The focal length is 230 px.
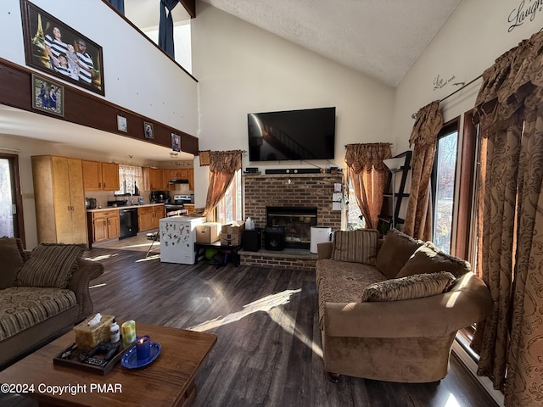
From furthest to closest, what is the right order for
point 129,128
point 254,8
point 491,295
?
1. point 254,8
2. point 129,128
3. point 491,295

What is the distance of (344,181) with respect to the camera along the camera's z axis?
13.4 ft

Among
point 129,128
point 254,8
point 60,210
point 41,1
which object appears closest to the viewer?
point 41,1

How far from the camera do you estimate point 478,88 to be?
180cm

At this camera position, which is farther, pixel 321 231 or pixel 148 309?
pixel 321 231

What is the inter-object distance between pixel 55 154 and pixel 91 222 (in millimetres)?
1568

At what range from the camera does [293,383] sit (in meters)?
1.59

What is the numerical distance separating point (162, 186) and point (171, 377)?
7171mm

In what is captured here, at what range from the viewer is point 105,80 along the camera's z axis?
8.71ft

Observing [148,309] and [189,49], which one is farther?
[189,49]

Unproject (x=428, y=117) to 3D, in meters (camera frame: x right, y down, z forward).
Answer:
(1.65, -0.91, 2.40)

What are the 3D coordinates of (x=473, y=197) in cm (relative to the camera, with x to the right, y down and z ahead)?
(170, -5, 191)

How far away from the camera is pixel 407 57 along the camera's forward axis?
2.97m

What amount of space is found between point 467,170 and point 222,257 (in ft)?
11.8

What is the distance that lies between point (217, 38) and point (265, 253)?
4.24 meters

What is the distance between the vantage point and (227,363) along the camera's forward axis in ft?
5.84

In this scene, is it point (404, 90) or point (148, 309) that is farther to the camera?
point (404, 90)

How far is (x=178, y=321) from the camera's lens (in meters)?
2.34

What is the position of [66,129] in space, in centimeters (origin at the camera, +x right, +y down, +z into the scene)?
(-268, -97, 298)

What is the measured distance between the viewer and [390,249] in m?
2.47

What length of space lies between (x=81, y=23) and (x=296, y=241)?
407cm

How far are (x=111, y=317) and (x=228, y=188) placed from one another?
10.8 feet

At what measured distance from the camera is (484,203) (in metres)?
1.56
